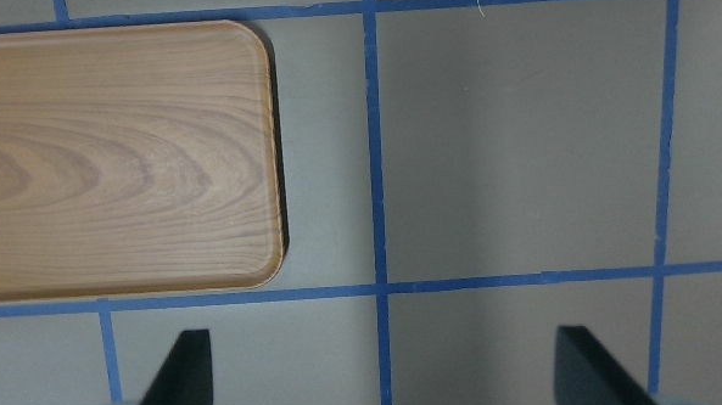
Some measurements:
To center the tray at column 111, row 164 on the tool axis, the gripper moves 19.7 cm left and 0.4 cm up.
